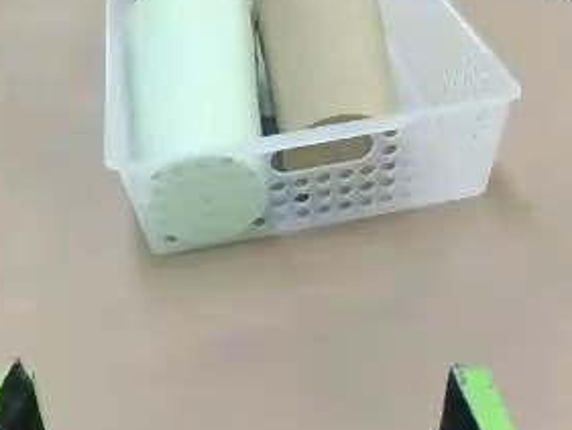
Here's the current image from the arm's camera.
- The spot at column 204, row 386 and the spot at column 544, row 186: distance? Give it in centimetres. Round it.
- 23 cm.
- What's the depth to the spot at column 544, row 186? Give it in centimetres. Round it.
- 42 cm.
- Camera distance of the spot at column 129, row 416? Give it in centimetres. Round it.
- 32 cm.
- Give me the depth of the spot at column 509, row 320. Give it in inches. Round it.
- 14 in.
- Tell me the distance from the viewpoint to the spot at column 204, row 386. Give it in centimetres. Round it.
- 33 cm.
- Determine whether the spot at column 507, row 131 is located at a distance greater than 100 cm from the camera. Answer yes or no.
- No.
